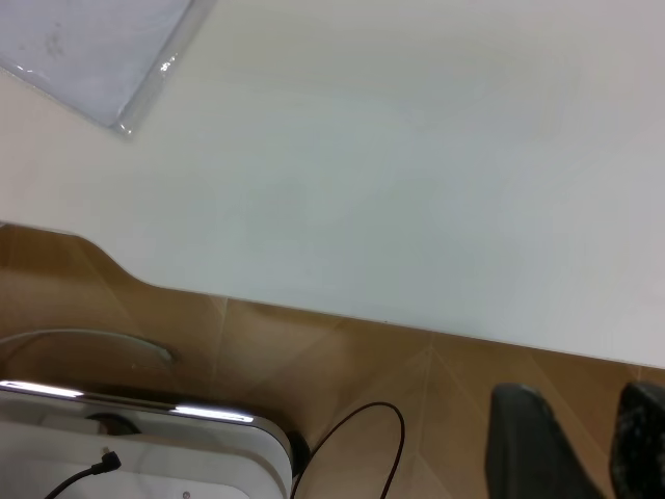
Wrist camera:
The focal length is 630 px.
Q1. depth from camera for the bag at pixel <94, 51>
(A) 0.42 m
(B) 0.23 m
A1. (A) 0.42 m

Q2. Tell me how far it is between point <511, 292> and the bag at pixel <94, 51>.
(A) 0.32 m
(B) 0.19 m
A2. (A) 0.32 m

Q3. What is the depth value of point <511, 292>?
(A) 0.93 m
(B) 0.62 m
(C) 1.39 m
(D) 0.42 m
A3. (D) 0.42 m

Q4. Length of the straight line joining point <467, 286> and point <106, 220>?
(A) 0.24 m
(B) 0.11 m
(C) 0.52 m
(D) 1.14 m
A4. (A) 0.24 m

Q5. Would point <426, 71> be more than 0.2 m from the camera in this shot?
(A) Yes
(B) No
A5. (A) Yes

Q6. Please tell me the depth of point <106, 220> as seen from the camera.
(A) 0.41 m
(B) 0.21 m
(C) 0.11 m
A6. (A) 0.41 m

Q7. Distance from point <141, 362> to point <317, 266>?
(A) 1.50 m
(B) 3.08 m
(C) 0.73 m
A7. (C) 0.73 m

Q8. what depth is point <75, 206> at
(A) 0.84 m
(B) 0.41 m
(C) 1.71 m
(D) 3.49 m
A8. (B) 0.41 m

